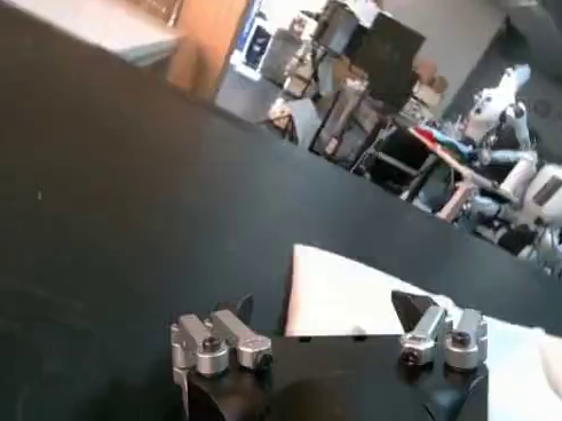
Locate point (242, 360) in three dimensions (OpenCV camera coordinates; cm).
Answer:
(-1.4, 5.3, 13.5)

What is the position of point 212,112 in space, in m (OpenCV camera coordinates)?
(-0.096, -0.139, 0.545)

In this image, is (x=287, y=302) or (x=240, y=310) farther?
(x=287, y=302)

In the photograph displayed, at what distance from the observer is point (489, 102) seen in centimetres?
279.3

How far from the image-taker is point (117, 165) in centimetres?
31.6

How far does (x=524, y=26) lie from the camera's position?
20.056 ft

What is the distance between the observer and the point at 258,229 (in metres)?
0.336

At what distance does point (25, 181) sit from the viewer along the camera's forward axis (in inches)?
9.82

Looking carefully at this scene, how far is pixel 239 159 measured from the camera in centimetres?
44.9

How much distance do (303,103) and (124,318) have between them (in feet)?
11.083

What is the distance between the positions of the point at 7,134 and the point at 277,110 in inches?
145.14

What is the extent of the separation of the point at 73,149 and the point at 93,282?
0.144 m

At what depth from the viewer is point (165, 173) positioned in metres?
0.341

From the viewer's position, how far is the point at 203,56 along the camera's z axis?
1.029m

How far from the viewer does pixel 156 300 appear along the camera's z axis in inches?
8.52

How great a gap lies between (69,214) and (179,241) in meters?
0.069

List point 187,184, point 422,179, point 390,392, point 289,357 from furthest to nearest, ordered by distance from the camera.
point 422,179 → point 187,184 → point 289,357 → point 390,392

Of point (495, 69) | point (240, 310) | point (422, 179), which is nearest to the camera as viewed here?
point (240, 310)

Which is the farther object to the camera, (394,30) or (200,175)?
(394,30)

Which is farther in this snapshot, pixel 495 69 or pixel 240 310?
pixel 495 69

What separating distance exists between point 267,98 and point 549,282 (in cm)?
463.8

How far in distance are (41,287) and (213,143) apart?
291 mm

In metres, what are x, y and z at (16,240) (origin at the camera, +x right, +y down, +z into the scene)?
(-0.139, 0.016, 0.208)
